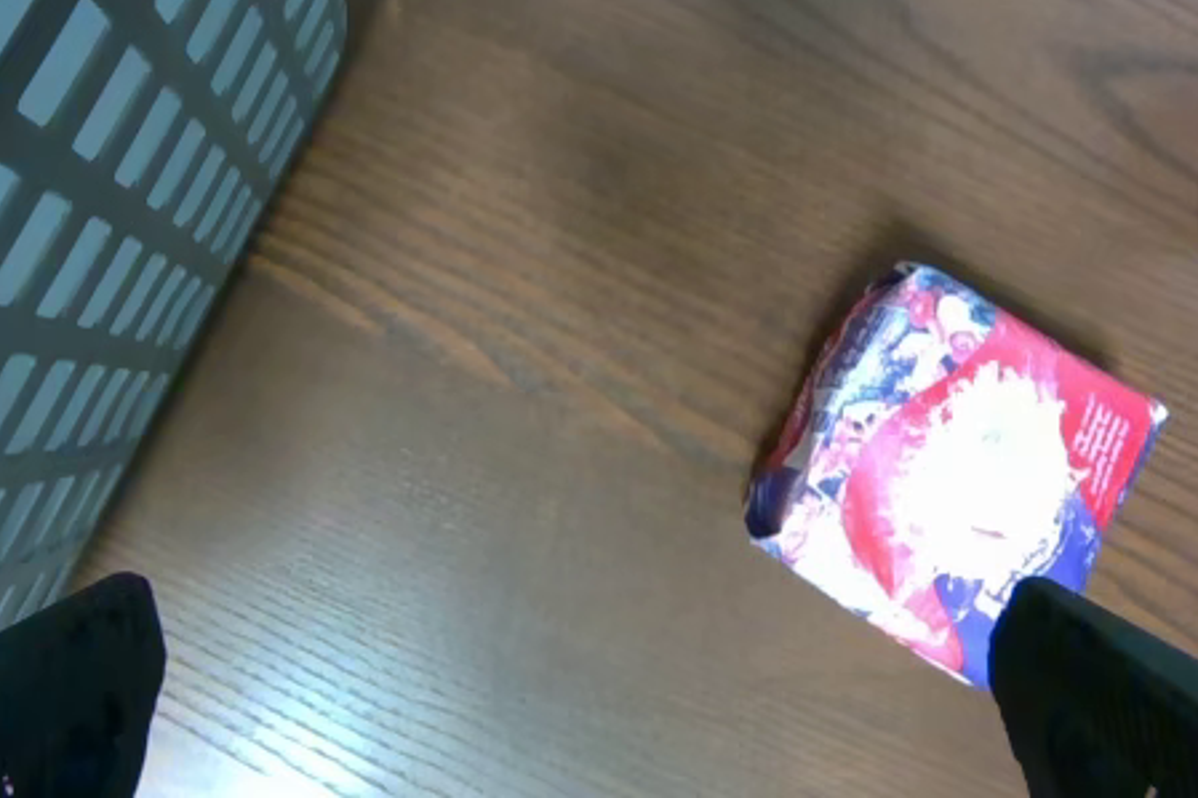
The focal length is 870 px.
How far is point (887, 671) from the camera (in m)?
0.37
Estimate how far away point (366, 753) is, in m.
0.35
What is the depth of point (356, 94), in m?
0.40
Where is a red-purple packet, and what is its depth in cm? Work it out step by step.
Position in the image: (937, 489)
Edge pixels: (803, 387), (1093, 562)
Span in pixels = sqrt((1093 - 803)**2 + (562 - 387)**2) = 339 px
Real span ~ 12.4 cm
Distance from the camera = focal length * real span / span in pixels = 870 * 12.4 / 339 = 31.8 cm
